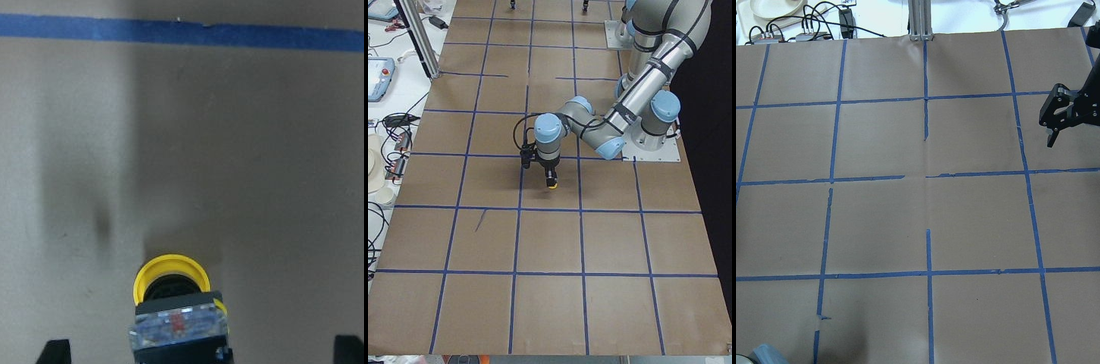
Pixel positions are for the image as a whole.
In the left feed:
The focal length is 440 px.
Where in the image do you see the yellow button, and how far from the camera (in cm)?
(177, 338), 15.4 cm

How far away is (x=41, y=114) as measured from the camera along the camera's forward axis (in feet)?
0.677

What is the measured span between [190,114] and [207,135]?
13 mm

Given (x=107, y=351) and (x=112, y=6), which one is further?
(x=107, y=351)

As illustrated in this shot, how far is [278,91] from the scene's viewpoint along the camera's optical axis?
0.704 feet

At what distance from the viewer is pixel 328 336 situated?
0.795 feet

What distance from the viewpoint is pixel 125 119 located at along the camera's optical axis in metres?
0.211

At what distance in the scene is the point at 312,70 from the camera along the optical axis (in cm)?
21.4

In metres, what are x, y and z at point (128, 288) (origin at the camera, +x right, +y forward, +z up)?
(-0.028, 0.227, -0.056)

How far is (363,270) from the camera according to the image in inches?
9.32

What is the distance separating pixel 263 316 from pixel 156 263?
66mm

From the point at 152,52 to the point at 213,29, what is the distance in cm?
3.0

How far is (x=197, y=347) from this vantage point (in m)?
0.153

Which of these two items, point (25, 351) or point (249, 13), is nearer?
point (249, 13)

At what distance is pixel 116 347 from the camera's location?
23.3 cm

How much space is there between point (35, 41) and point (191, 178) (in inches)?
3.82

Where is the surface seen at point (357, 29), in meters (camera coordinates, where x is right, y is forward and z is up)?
(0.083, 0.213, 0.073)
